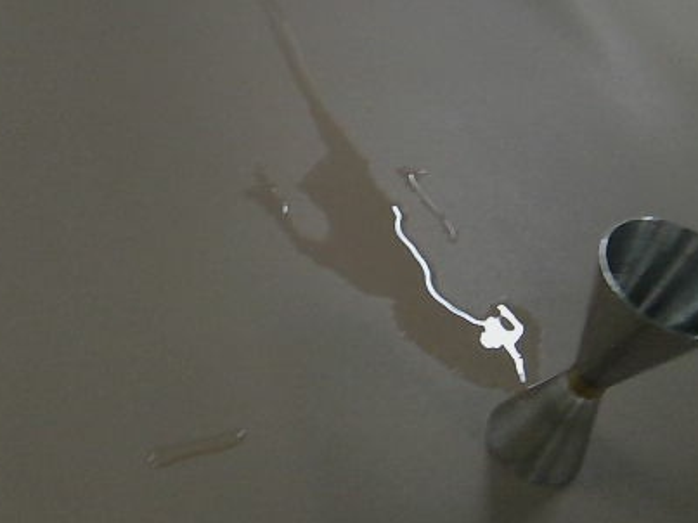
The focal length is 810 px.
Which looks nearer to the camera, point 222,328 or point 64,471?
point 64,471

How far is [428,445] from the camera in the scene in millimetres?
322

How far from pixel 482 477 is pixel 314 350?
84 mm

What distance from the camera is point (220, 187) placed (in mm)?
379

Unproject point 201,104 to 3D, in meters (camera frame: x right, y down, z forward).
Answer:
(-0.075, -0.080, 0.408)

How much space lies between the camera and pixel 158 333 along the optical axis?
328 millimetres

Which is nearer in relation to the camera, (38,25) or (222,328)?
(222,328)

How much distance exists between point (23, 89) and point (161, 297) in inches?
5.47

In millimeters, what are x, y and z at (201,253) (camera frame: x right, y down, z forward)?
(-65, -3, 355)

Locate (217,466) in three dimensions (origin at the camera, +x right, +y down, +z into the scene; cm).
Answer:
(-5.0, 7.7, 30.0)

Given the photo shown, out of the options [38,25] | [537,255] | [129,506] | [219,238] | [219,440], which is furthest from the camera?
[38,25]

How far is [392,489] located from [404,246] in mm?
118

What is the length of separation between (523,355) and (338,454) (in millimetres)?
98

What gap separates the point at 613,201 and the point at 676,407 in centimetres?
11.6

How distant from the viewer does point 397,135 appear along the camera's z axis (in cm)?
42.1

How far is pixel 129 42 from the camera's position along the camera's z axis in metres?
0.424

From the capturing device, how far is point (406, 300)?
36.1cm

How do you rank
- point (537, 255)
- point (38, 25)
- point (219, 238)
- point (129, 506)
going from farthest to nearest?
point (38, 25) → point (537, 255) → point (219, 238) → point (129, 506)

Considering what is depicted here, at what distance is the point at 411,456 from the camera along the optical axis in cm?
31.9

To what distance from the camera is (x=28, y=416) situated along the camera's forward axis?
0.971ft

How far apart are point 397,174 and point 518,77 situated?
11.3 centimetres

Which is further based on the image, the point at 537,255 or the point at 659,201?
the point at 659,201

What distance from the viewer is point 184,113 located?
1.317ft
